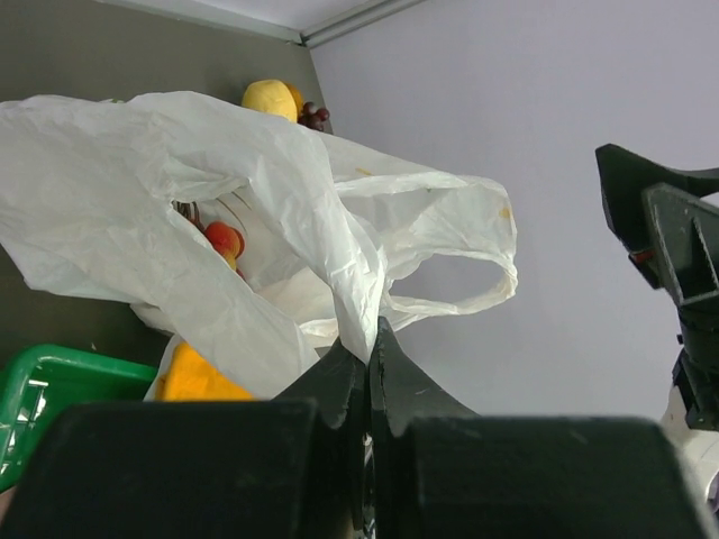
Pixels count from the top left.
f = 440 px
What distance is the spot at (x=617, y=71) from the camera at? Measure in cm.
Roughly 68.7 cm from the viewpoint.
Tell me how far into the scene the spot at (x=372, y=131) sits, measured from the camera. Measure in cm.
It's roughly 85.6 cm from the lens.
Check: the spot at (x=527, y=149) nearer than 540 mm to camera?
no
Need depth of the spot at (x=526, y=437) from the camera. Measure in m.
The camera is 0.033 m from the spot at (x=526, y=437).
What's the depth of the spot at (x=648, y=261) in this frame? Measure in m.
Roughly 0.344 m.
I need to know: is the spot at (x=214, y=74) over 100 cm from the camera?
no
